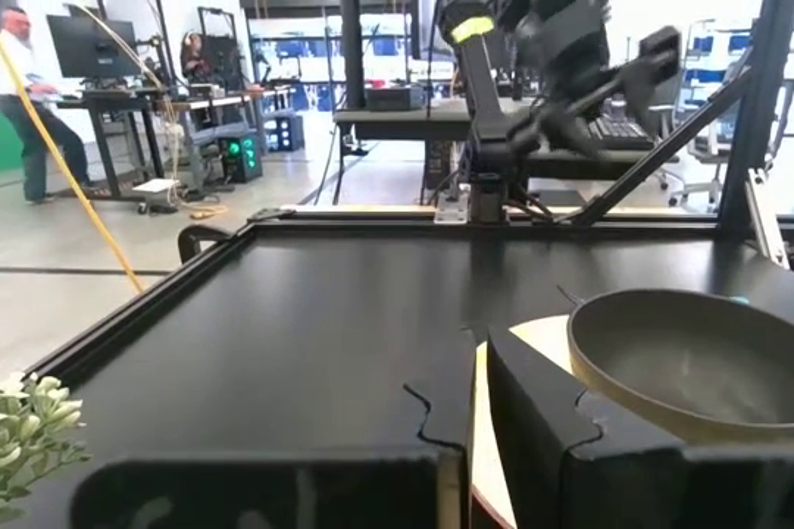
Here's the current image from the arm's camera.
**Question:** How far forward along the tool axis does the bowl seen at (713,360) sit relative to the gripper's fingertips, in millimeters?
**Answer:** 184 mm forward.

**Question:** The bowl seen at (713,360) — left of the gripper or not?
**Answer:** No.

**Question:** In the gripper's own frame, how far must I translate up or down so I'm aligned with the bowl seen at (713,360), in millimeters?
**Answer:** 113 mm down.

